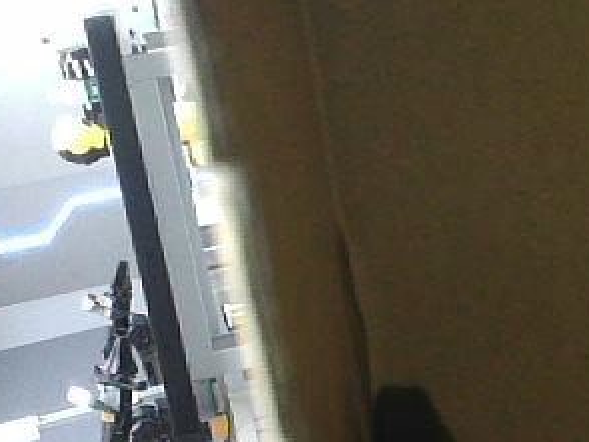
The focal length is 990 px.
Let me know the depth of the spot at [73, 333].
4.84 meters.
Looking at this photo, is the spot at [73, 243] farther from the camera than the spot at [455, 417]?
Yes.
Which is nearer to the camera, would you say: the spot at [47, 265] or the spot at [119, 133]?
The spot at [119, 133].
